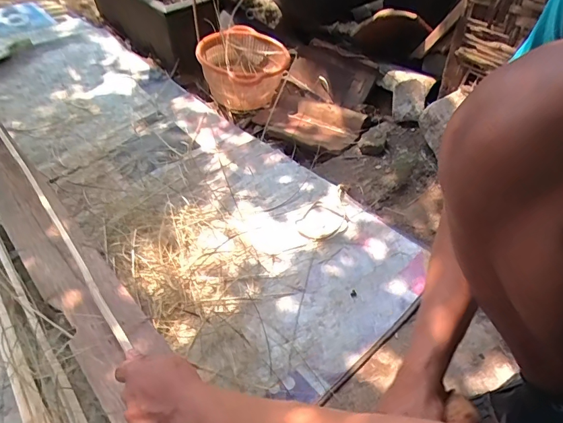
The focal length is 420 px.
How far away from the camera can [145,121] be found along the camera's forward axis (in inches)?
46.31

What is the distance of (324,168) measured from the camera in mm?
989

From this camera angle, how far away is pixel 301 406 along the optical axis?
344 mm

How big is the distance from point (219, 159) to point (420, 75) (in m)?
0.561

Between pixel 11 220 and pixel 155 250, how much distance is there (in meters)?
0.273

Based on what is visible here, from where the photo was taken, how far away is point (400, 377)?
0.436 metres

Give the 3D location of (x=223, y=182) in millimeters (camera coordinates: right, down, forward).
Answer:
(-138, -69, 998)

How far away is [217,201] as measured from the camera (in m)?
0.947

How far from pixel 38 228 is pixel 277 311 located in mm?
466

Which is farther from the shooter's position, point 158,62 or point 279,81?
point 158,62

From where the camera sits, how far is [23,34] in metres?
1.400

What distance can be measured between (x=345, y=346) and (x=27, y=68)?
1.328 meters

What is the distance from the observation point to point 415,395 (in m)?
0.406

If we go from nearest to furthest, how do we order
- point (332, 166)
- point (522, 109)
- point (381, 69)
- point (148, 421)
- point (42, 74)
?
point (522, 109) < point (148, 421) < point (332, 166) < point (381, 69) < point (42, 74)

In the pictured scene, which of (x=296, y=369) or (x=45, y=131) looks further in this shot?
(x=45, y=131)

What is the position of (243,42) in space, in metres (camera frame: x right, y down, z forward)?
(-0.113, -0.502, 1.256)

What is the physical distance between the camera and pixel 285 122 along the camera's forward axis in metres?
1.102

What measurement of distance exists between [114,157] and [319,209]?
549 millimetres

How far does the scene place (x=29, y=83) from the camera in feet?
4.274

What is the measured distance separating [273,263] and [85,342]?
0.333m

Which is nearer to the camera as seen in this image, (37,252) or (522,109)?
(522,109)

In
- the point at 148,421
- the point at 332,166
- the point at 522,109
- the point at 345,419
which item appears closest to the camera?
the point at 522,109

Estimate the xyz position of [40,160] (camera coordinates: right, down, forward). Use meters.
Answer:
(-0.608, -0.128, 1.066)
